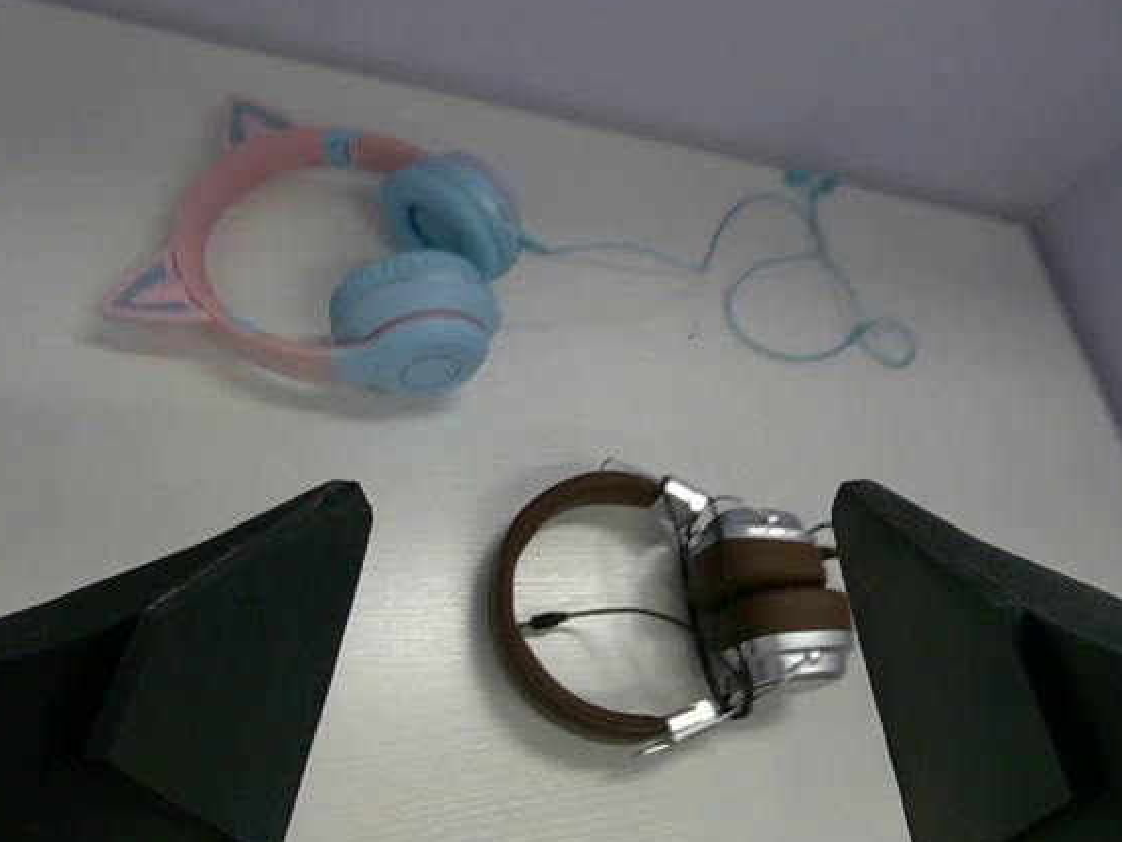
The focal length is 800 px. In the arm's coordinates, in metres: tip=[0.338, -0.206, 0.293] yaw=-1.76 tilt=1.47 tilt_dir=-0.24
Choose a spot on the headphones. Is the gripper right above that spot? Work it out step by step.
Headphones: at (776, 591)
Where the gripper would land: (372, 743)
Gap right in the picture ≈ 0.186 m
Gap up in the picture ≈ 0.076 m
Picture right, in the arm's axes = (cos(yaw), sin(yaw)) = (cos(-1.76), sin(-1.76)) = (-0.188, -0.982)
Picture up, in the arm's axes = (-sin(yaw), cos(yaw)) = (0.982, -0.188)
Move = gap right × picture right + gap up × picture up = 0.186 × (-0.188, -0.982) + 0.076 × (0.982, -0.188) = (0.040, -0.197) m
Goal = tip + move = (0.338, -0.206) + (0.040, -0.197) = (0.378, -0.403) m
Distance to move = √(0.040² + (-0.197)²) = 0.201 m
Lined up (within 0.02 m)? 0.201 ≥ 0.02, so no
